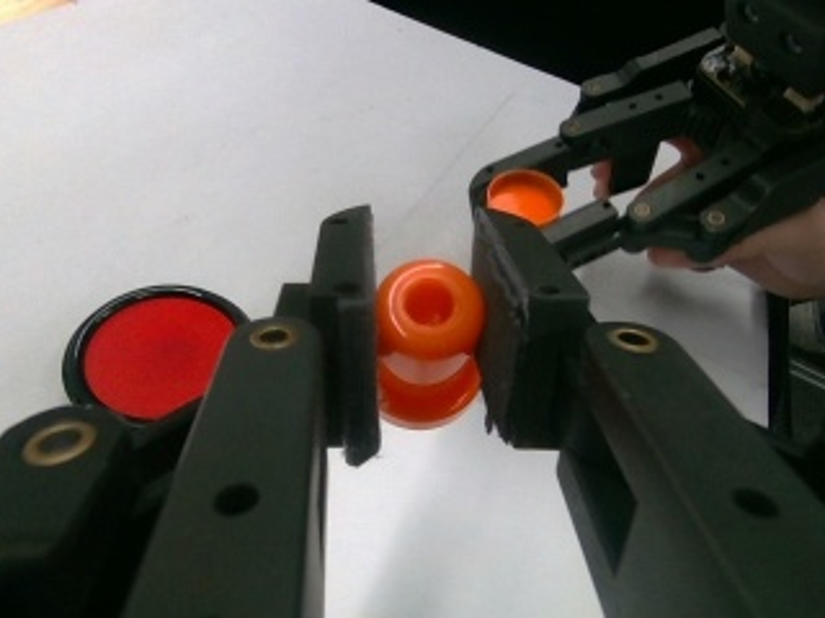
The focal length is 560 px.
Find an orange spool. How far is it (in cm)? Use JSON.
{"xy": [426, 294], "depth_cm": 10.2}
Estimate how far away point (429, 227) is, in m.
0.30
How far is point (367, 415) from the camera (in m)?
0.09
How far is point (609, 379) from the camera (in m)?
0.07
